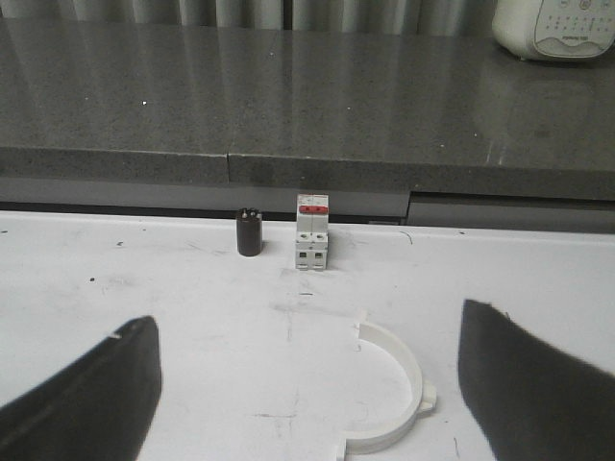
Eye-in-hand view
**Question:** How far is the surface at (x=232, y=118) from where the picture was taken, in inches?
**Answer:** The surface at (x=232, y=118) sits about 25.6 in away.

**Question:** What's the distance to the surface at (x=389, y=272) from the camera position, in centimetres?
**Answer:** Approximately 53.9 cm.

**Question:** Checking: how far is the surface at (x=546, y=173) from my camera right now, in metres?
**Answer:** About 0.552 m.

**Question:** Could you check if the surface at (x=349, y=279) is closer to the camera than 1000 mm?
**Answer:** yes

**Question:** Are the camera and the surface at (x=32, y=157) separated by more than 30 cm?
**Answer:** yes

